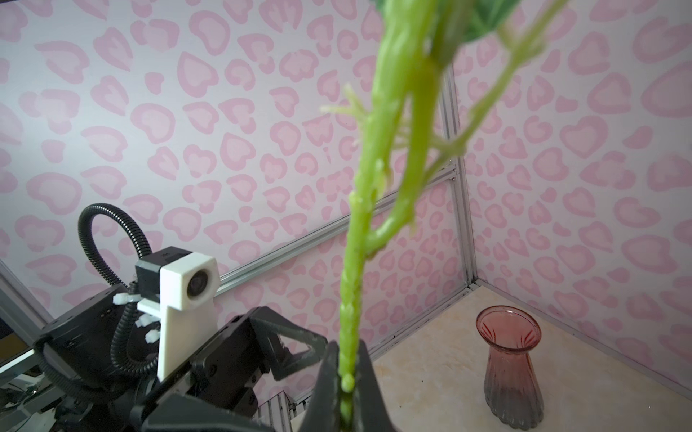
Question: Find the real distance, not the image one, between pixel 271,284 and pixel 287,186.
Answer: roughly 9.7 inches

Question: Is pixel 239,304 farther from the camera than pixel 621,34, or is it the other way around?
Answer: pixel 239,304

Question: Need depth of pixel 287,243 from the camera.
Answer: roughly 24.1 inches

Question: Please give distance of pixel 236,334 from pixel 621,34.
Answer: roughly 26.6 inches

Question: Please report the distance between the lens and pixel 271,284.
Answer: roughly 25.2 inches

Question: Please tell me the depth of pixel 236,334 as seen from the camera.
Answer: roughly 8.2 inches

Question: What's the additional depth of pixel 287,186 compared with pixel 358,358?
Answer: roughly 20.4 inches

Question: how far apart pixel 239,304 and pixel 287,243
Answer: roughly 7.5 inches

